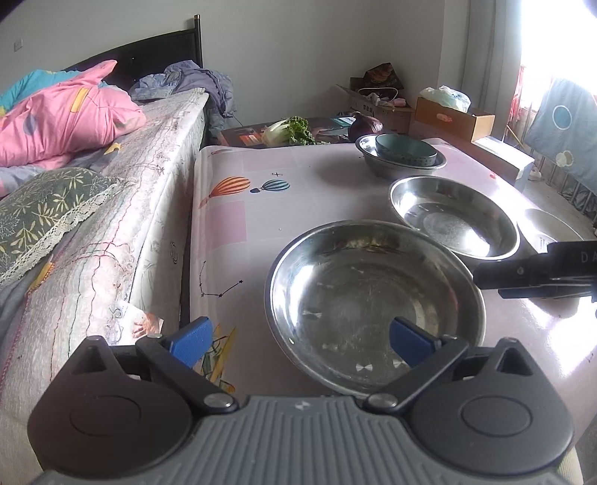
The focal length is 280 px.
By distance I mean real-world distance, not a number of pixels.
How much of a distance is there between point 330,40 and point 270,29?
16.44 inches

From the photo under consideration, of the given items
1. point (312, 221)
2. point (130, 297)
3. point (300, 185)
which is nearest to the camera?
point (130, 297)

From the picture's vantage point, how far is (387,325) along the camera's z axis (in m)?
0.236

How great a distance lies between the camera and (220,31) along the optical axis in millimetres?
1290

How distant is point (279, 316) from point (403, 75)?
6.340ft

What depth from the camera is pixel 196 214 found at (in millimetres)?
410

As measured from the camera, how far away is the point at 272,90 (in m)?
1.656

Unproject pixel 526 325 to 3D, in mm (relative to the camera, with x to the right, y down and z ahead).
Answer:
(251, 78, 226)

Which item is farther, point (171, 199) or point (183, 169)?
point (183, 169)

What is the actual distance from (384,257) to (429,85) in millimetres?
1643

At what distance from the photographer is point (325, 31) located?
1430mm

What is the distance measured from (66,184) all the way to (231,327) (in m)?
0.301

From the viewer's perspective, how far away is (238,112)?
5.577ft

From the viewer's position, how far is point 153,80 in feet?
3.757

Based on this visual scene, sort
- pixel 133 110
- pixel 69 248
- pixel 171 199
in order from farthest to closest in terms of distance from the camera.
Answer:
pixel 133 110 > pixel 171 199 > pixel 69 248

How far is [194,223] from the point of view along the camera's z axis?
39.9 cm

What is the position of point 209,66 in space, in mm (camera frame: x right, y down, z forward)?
(-591, -1222, 1434)

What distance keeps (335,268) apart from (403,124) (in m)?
1.701

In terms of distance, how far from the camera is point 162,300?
0.381 metres

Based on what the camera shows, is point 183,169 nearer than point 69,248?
No

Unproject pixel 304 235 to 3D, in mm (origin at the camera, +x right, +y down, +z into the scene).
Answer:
(4, -19, 273)

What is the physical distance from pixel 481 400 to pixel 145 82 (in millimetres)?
1699
